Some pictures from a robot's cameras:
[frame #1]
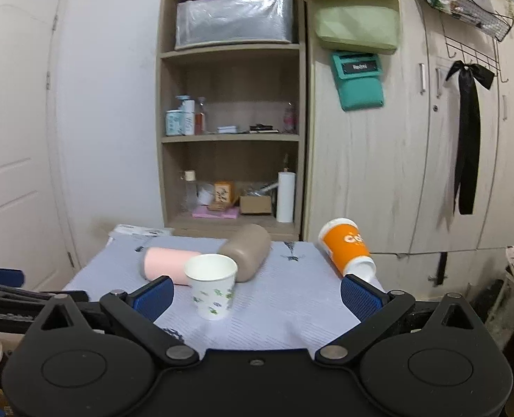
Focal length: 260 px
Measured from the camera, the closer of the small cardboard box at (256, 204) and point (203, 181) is the small cardboard box at (256, 204).
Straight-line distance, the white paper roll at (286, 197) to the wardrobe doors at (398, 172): 39.6 cm.
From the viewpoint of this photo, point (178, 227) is 90.2 cm away.
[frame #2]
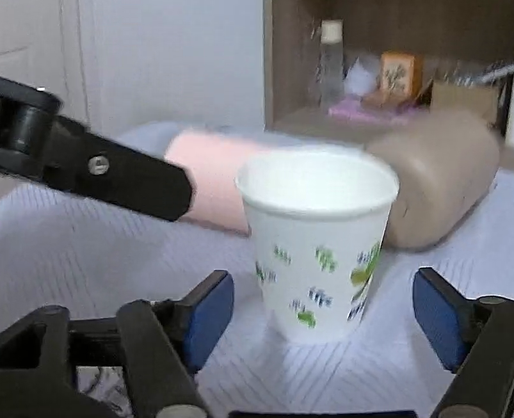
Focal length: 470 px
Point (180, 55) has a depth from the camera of 128.2 cm.
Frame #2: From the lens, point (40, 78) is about 130.8 cm away.
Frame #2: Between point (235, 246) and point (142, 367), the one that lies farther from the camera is point (235, 246).
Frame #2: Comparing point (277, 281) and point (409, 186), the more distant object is point (409, 186).
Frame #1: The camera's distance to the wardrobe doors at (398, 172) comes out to 71.6 cm.
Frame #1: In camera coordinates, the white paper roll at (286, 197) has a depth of 90.6 cm.
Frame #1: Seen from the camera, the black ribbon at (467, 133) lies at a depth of 55.2 cm.
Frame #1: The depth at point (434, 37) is 55.5 cm.
